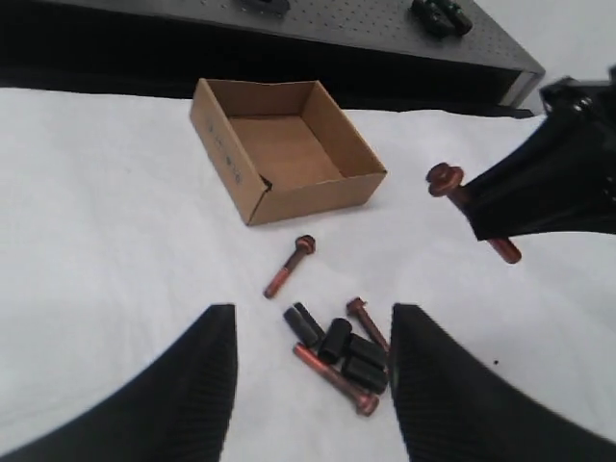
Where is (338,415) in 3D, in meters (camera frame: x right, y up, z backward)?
(0.021, -0.145, -0.338)

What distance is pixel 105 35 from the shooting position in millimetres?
486

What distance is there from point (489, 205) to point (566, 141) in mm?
39

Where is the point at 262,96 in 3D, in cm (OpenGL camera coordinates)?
(-5.1, 12.5, -52.4)

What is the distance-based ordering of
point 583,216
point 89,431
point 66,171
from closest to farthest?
1. point 89,431
2. point 583,216
3. point 66,171

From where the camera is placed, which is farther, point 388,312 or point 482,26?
point 482,26

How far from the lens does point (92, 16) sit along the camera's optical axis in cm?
46.7

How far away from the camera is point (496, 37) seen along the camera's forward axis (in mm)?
903

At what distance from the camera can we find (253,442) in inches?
11.98

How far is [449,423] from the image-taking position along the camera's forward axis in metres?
0.077

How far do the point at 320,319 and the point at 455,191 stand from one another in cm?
20.8

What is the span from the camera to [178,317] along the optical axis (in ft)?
1.120

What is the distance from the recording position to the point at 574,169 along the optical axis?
0.613ft

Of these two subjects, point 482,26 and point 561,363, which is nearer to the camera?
point 561,363

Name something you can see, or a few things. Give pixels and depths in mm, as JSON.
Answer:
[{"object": "box", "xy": [289, 145], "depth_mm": 526}]

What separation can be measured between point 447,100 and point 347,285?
0.488 m

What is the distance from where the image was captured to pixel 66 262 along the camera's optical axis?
13.28 inches

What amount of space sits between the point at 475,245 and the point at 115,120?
39.6cm
